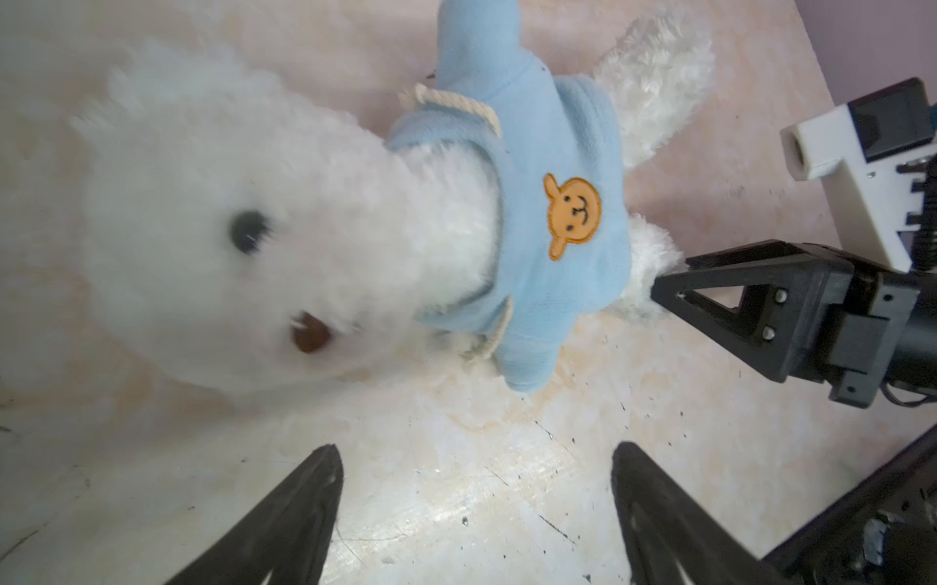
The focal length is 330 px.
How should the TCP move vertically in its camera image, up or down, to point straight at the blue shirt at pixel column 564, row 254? Up, in its own frame.
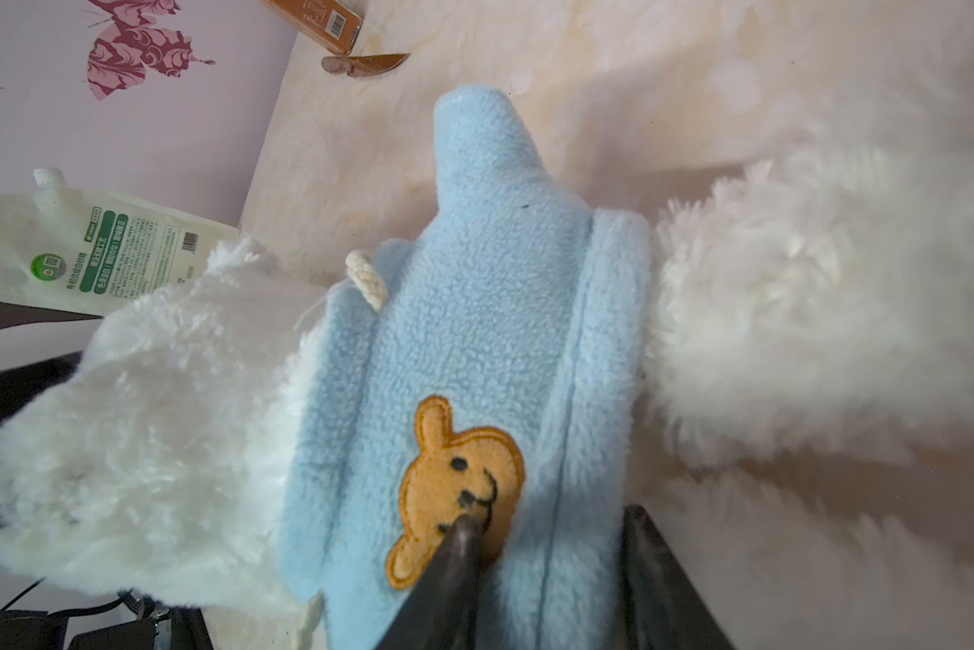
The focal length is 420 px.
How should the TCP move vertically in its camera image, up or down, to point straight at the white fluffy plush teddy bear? Up, in its own frame.
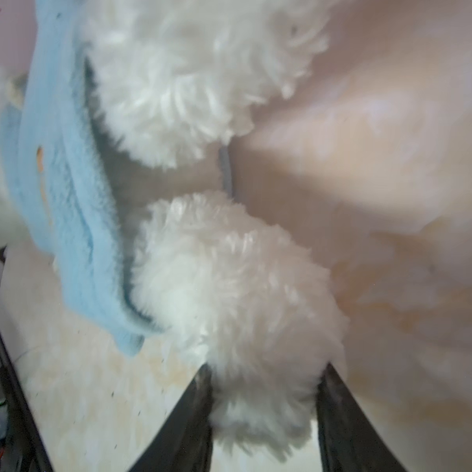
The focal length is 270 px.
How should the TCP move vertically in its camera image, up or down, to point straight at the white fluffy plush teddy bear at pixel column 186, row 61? Up, in its own frame.
